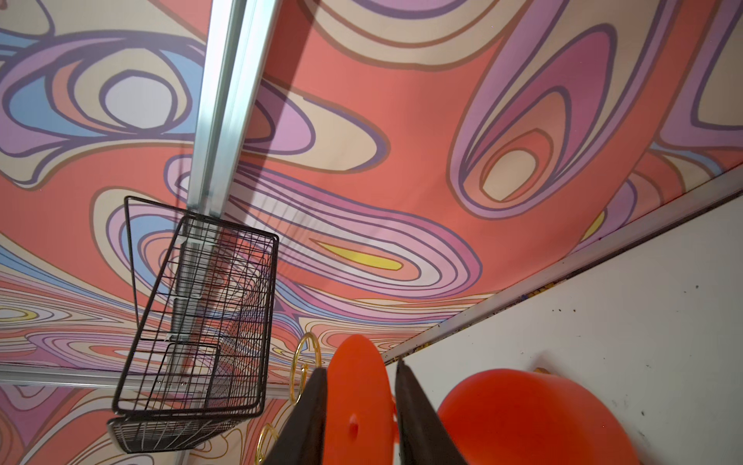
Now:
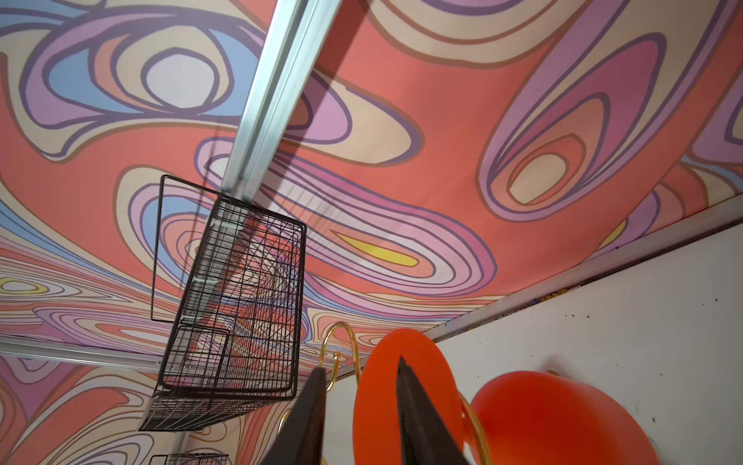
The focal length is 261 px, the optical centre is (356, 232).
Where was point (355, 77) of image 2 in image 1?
[311, 87]
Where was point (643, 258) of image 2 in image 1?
[625, 248]
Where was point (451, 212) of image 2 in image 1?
[428, 214]
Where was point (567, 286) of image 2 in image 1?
[553, 280]
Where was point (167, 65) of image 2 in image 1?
[124, 87]
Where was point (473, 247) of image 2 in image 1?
[455, 247]
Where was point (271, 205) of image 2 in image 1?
[246, 218]
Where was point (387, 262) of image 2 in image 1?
[372, 267]
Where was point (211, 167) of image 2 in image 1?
[182, 185]
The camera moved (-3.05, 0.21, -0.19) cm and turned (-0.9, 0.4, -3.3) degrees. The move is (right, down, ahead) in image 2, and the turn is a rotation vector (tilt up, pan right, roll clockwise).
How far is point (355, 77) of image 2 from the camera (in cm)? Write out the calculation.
Same point in image 1: (311, 87)
Lens distortion: small, but non-square pixels can throw off triangulation
Depth: about 21.1 cm
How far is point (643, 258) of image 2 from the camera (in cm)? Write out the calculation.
Same point in image 1: (625, 248)
Lens distortion: small
With the camera's turn undone = (625, 248) rotated by (0.9, -0.4, 3.3) degrees = (620, 259)
Parallax in x = 620 - 643 = -23 px
Pixels from centre = 620 - 356 = 264 px
Depth = (focal length * move right - pixels from centre * move ahead) / parallax = (261 * (-3.05) - 264 * (-0.19)) / (-23) = (-796.05 - (-50.16)) / (-23) = -745.89 / (-23) = 32.4 cm
